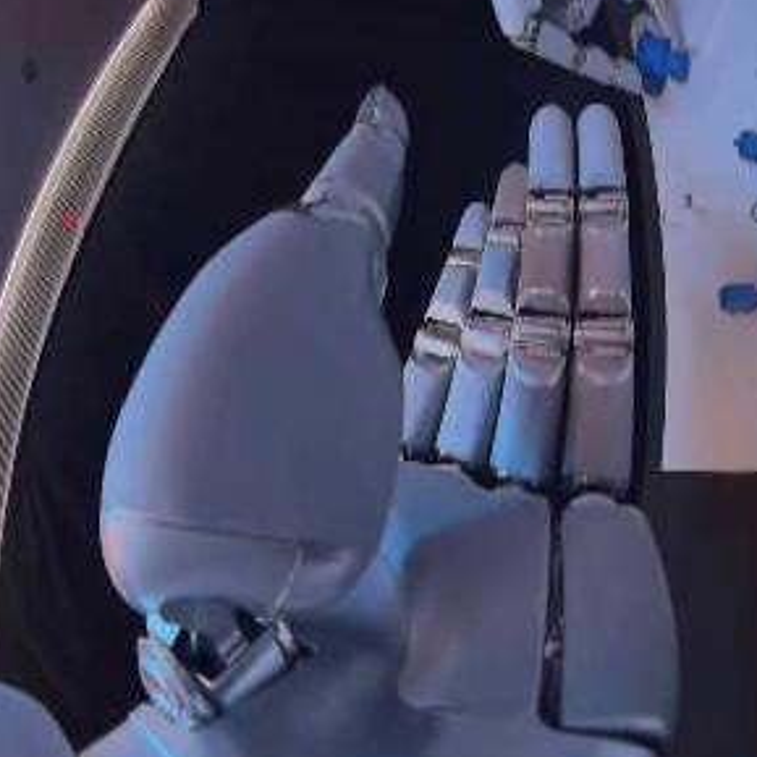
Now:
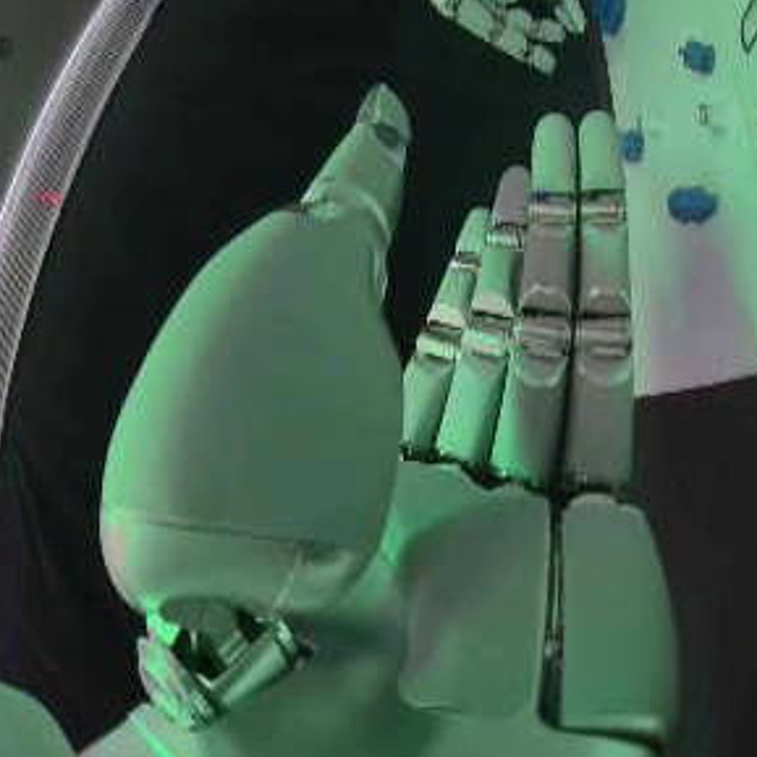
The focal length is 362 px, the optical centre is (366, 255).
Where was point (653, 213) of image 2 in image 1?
[700, 297]
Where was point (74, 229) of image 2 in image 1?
[96, 254]
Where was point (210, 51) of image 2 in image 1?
[235, 83]
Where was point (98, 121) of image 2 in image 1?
[121, 148]
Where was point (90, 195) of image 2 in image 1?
[112, 221]
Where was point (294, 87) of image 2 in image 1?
[320, 124]
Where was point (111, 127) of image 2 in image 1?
[134, 154]
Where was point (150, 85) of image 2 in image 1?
[174, 114]
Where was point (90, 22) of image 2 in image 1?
[115, 48]
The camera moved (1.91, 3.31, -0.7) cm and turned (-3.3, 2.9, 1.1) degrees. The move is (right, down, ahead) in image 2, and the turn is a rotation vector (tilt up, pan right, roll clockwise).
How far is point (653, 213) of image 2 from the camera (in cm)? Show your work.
In image 1: (700, 297)
Lens distortion: too large to triangulate
Depth ~ 23.2 cm
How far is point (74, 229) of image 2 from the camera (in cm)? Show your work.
In image 1: (96, 254)
Lens distortion: too large to triangulate
Depth ~ 112.0 cm
